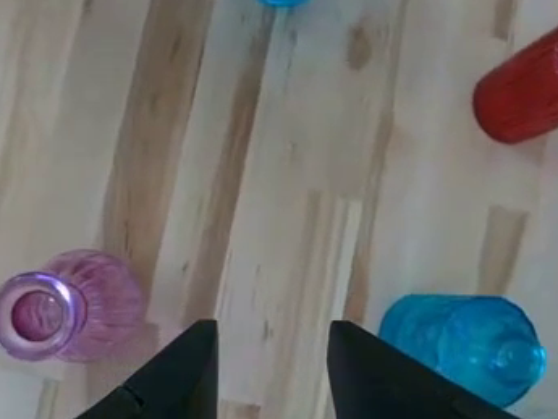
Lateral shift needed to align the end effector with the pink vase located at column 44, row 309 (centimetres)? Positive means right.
-8.3
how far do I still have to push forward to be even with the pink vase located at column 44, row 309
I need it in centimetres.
8.4
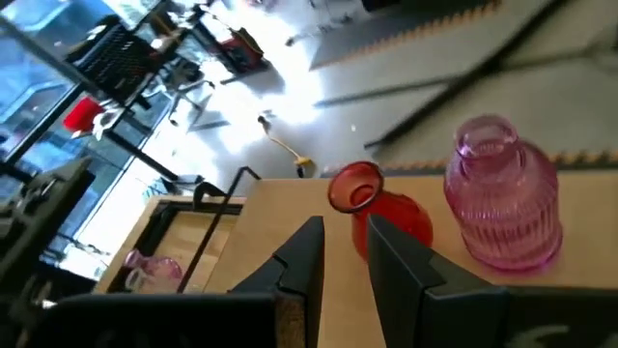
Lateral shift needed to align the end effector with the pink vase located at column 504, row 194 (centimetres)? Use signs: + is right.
9.3
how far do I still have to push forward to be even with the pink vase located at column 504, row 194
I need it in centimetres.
6.2
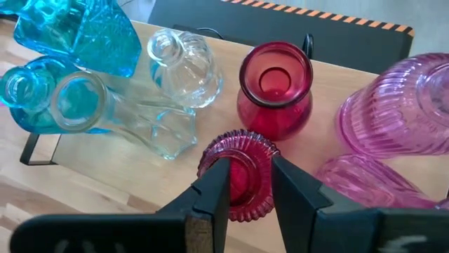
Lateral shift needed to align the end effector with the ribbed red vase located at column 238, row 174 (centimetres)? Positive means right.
-0.6
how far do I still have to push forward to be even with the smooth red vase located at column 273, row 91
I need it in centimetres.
4.8
